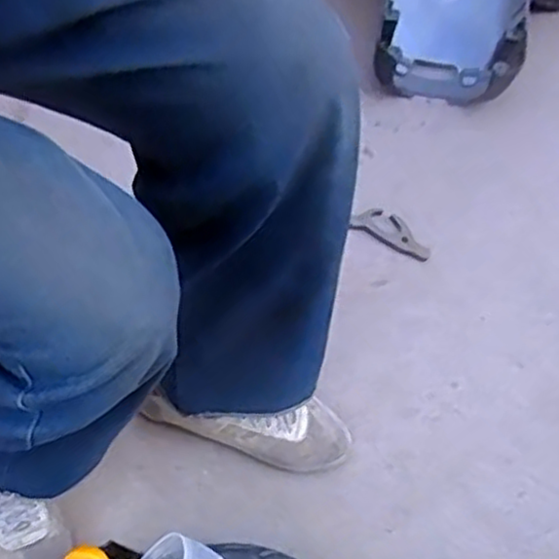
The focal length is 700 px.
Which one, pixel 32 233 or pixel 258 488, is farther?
pixel 258 488

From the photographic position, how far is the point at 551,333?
3.279ft

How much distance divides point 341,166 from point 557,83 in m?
0.774

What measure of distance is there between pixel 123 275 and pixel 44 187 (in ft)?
0.210

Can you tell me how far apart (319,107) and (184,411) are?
1.381 ft

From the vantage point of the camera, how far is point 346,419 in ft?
2.937

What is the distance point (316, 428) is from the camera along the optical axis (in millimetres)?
846

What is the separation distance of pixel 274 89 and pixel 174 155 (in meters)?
0.084

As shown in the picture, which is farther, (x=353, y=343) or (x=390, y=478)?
(x=353, y=343)

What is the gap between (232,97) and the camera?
1.491ft

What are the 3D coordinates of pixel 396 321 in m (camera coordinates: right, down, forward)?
(0.151, 0.063, 0.972)

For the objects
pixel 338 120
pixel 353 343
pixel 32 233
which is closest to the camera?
pixel 32 233

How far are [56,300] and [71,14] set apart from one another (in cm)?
17.6

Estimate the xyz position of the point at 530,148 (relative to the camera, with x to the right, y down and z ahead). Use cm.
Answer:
(35.2, -17.7, 112.4)

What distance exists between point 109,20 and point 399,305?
63.4 centimetres

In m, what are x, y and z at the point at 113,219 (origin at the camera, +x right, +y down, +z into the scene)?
(-0.097, -0.032, 0.403)

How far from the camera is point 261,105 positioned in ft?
1.501

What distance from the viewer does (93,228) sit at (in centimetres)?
39.3

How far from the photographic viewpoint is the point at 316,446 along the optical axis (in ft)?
2.759

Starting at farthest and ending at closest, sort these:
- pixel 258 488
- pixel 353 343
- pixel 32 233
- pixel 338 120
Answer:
pixel 353 343 > pixel 258 488 > pixel 338 120 > pixel 32 233

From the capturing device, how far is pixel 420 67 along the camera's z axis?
1155 mm

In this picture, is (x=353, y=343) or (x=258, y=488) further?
(x=353, y=343)

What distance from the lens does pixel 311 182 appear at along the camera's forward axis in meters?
0.509
